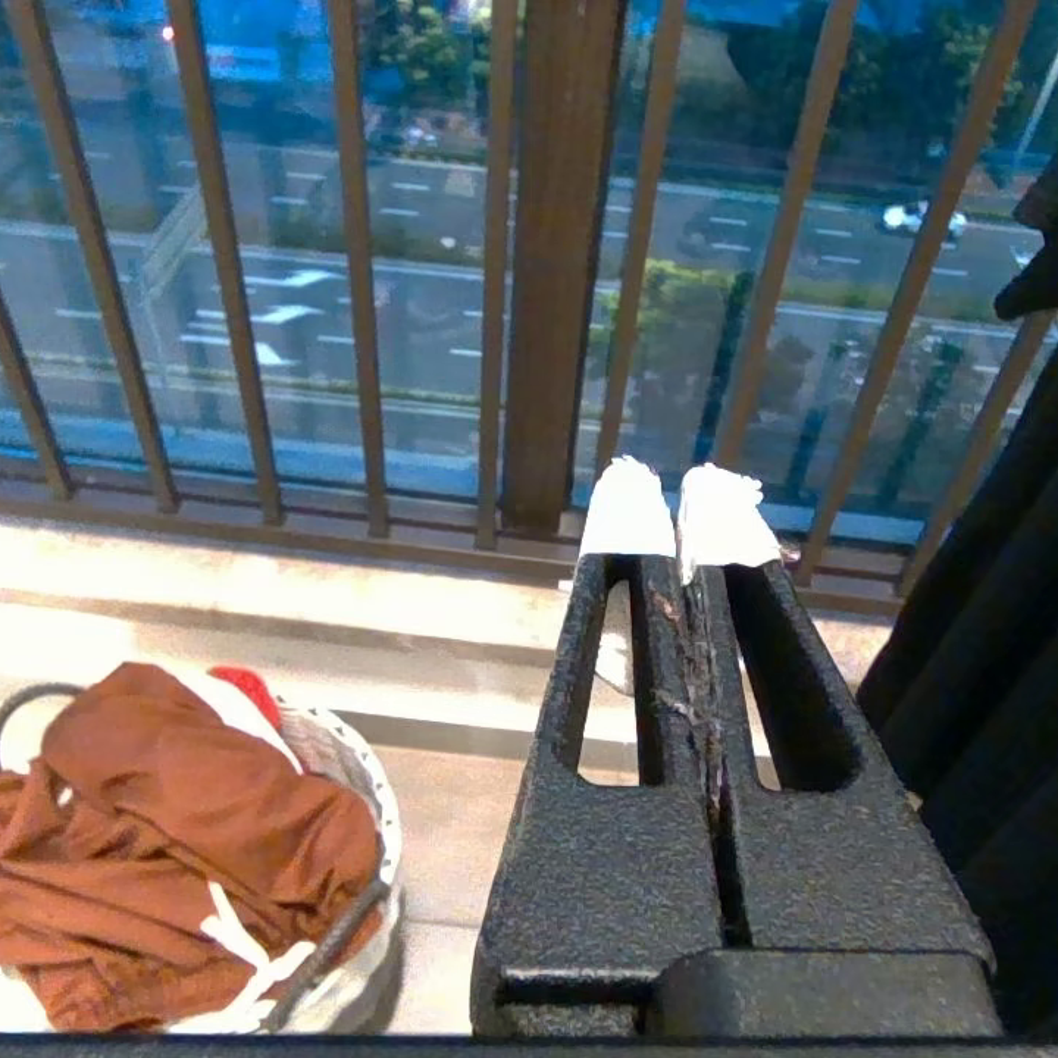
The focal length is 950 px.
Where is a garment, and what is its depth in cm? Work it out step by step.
Position in the image: (165, 832)
Edges: (58, 716), (246, 983)
Apparent size = √((246 − 58)² + (983 − 716)²) = 327 px
Physical size ≈ 28.0 cm
Distance = focal length × physical size / apparent size = 950 × 28.0 / 327 = 81.3 cm
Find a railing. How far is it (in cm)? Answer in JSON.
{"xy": [440, 512], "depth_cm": 116.9}
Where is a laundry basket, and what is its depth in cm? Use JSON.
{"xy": [334, 997], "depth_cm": 77.8}
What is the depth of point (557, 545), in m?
1.170
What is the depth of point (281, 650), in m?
1.178
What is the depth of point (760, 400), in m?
1.015
